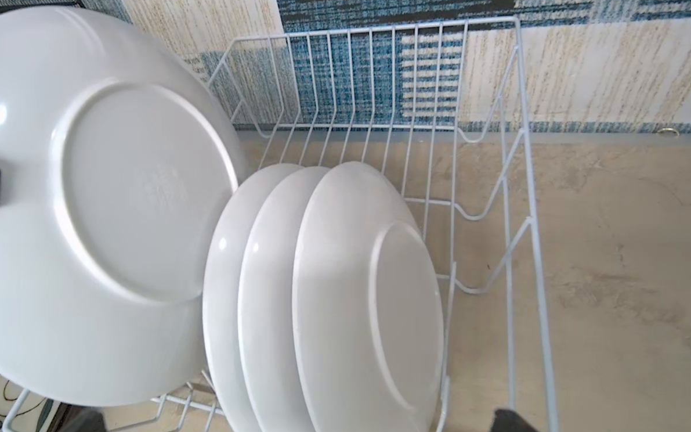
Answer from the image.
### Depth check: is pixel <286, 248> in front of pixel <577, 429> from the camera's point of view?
yep

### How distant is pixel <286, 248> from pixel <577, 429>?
262 mm

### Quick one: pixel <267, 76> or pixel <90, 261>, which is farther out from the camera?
pixel <267, 76>

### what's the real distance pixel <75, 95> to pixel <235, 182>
100 mm

